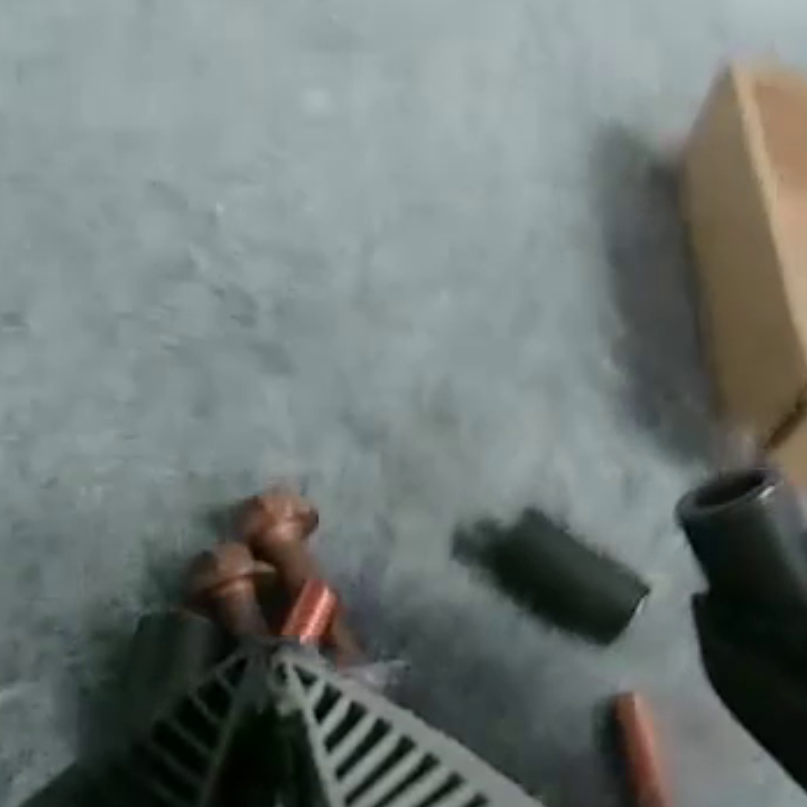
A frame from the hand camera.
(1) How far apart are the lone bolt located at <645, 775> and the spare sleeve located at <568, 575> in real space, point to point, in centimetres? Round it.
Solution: 4 centimetres.
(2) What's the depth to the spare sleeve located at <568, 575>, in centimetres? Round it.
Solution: 23 centimetres.
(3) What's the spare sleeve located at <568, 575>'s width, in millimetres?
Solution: 19 millimetres.
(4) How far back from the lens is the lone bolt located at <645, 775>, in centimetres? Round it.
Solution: 21 centimetres.
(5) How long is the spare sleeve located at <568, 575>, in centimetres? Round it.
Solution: 4 centimetres.
